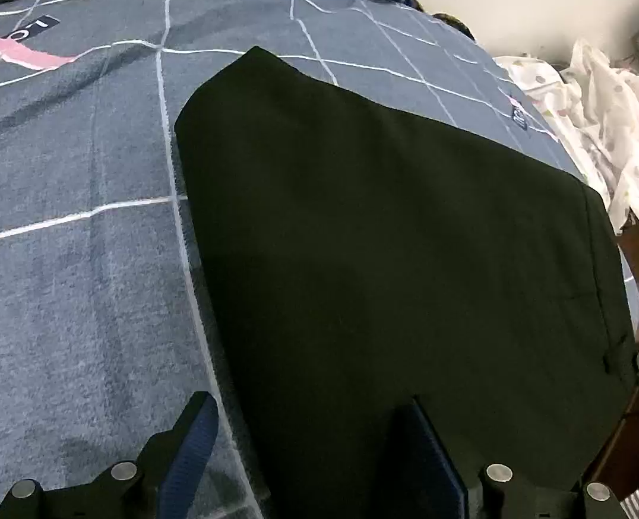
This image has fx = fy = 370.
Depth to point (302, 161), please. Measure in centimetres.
approx. 16.3 cm
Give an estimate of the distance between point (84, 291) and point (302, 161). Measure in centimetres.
approx. 10.7 cm
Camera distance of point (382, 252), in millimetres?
approx. 152 mm
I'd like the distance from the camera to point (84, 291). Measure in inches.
approx. 4.5 in
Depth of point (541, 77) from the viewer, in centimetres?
approx. 73.9 cm
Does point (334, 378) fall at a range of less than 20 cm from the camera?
yep
